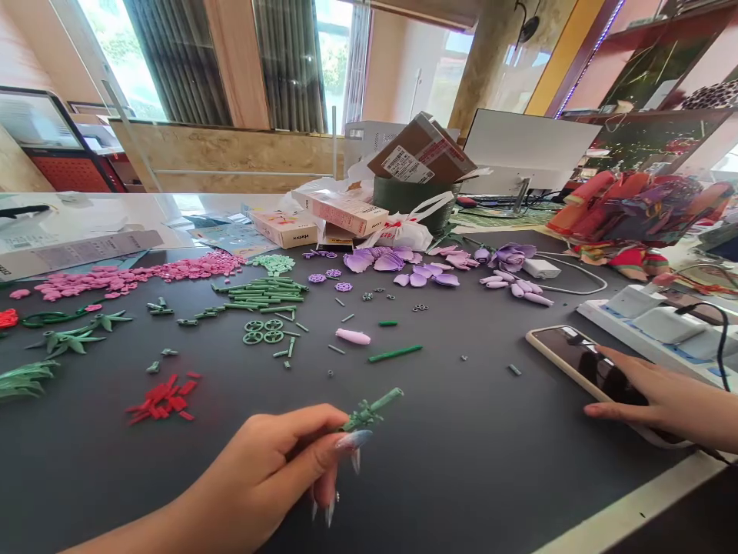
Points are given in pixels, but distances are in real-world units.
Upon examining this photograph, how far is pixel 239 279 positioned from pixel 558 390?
492 mm

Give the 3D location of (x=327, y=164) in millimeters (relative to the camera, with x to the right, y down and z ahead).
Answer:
(-372, -1333, 2165)

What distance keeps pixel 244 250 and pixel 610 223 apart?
997 millimetres

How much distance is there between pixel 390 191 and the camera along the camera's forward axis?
0.673 meters

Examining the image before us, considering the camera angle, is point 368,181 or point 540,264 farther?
point 368,181

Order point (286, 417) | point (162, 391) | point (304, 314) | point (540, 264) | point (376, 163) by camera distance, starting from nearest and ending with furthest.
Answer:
1. point (286, 417)
2. point (162, 391)
3. point (304, 314)
4. point (540, 264)
5. point (376, 163)

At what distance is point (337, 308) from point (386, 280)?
0.126 meters

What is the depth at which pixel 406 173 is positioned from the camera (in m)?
0.632

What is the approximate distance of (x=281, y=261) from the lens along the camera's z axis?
0.475 m

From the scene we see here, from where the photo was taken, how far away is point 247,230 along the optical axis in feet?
2.058

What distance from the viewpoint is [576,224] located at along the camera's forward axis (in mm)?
736

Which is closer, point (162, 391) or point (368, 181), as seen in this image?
point (162, 391)

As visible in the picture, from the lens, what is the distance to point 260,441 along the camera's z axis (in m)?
0.134

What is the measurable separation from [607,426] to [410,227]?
1.665 ft

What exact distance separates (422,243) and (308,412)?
50.1 centimetres

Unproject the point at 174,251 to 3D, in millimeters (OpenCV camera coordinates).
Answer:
(-412, -73, 504)

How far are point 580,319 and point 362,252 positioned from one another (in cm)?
40.4

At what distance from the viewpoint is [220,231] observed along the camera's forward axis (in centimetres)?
60.7

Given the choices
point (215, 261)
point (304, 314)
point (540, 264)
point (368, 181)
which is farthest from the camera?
point (368, 181)

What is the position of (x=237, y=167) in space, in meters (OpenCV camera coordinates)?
(-1.171, -1.288, 2.131)

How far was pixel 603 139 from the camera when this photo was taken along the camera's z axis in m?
2.463

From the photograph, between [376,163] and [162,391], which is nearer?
[162,391]

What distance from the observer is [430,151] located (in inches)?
22.53
